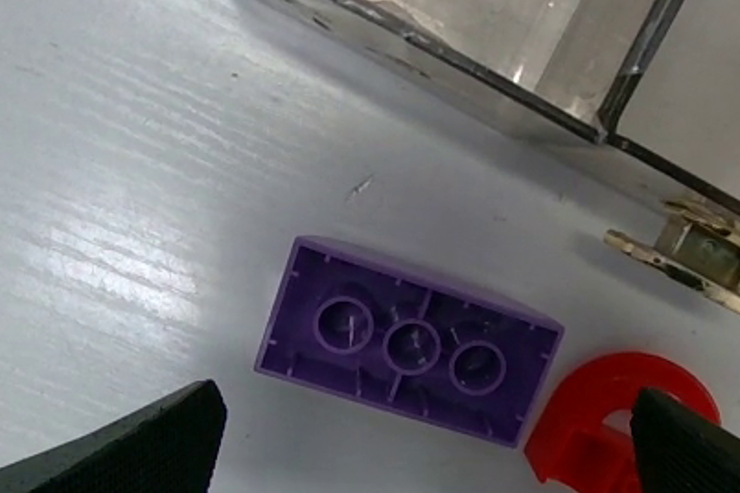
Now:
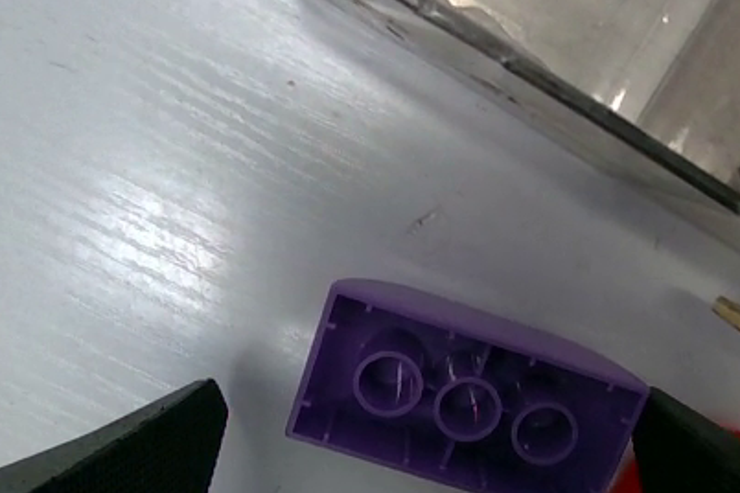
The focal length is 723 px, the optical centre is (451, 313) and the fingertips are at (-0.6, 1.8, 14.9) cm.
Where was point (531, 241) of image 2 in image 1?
[454, 201]
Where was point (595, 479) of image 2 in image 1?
[521, 406]
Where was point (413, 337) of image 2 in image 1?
[364, 289]
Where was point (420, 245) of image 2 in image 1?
[359, 210]
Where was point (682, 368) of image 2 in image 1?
[592, 303]
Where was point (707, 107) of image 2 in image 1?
[582, 71]
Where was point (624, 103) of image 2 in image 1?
[523, 77]
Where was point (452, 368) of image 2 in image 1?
[398, 314]
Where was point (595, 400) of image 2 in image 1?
[520, 338]
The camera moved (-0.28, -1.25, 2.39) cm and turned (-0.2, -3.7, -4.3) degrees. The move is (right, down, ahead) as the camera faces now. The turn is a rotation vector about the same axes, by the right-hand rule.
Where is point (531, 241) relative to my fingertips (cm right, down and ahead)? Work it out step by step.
Match in image 1: (454, 201)
Lens distortion: small
Corrected for the turn = (454, 201) rotated by (0.2, 3.7, 4.3) degrees = (509, 200)
Disparity in y = 200 − 241 = -41 px
Pixels from centre = 200 − 313 = -113 px
Depth = (focal length × move down − pixels from centre × move ahead) ÷ disparity = (723 × (-1.25) − (-113) × 2.39) ÷ (-41) = (-903.75 − (-270.07)) ÷ (-41) = -633.68 ÷ (-41) = 15.5 cm
Right of the camera = (x − centre x) × depth ÷ focal length = (531 − 451) × 15.5 ÷ 723 = 1.7 cm
Down from the camera = (y − centre y) × depth ÷ focal length = (241 − 313) × 15.5 ÷ 723 = -1.5 cm
Offset = (right, down, depth) − fingertips = (1.7, -1.5, 15.5) − (-0.6, 1.8, 14.9) = (2.3, -3.3, 0.6) cm
If I closed now, would that point be between the fingertips? no
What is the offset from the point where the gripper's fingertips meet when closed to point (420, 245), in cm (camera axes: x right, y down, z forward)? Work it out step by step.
Match in image 1: (359, 210)
Lens distortion: small
Corrected for the turn = (359, 210) rotated by (0.2, 3.7, 4.3) degrees = (414, 203)
Disparity in y = 203 − 245 = -42 px
Pixels from centre = 203 − 313 = -110 px
Depth = (focal length × move down − pixels from centre × move ahead) ÷ disparity = (723 × (-1.25) − (-110) × 2.39) ÷ (-42) = (-903.75 − (-262.9)) ÷ (-42) = -640.85 ÷ (-42) = 15.3 cm
Right of the camera = (x − centre x) × depth ÷ focal length = (420 − 451) × 15.3 ÷ 723 = -0.7 cm
Down from the camera = (y − centre y) × depth ÷ focal length = (245 − 313) × 15.3 ÷ 723 = -1.4 cm
Offset = (right, down, depth) − fingertips = (-0.7, -1.4, 15.3) − (-0.6, 1.8, 14.9) = (-0.1, -3.2, 0.4) cm
If I closed now, would that point be between the fingertips? no
